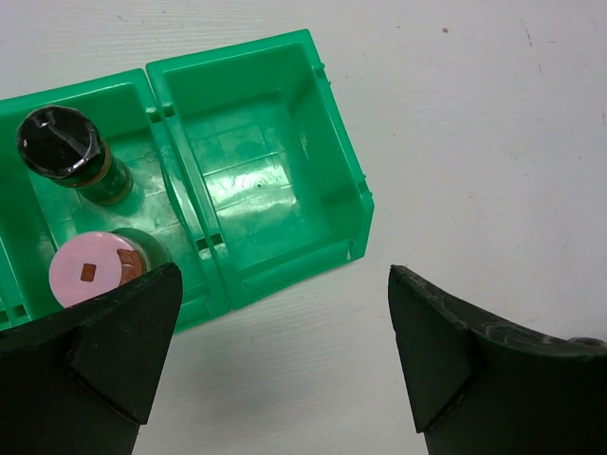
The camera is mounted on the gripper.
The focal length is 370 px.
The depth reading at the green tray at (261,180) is 33.3 centimeters.
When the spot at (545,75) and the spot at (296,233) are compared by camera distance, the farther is the spot at (545,75).
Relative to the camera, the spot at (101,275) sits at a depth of 19.9 centimeters.
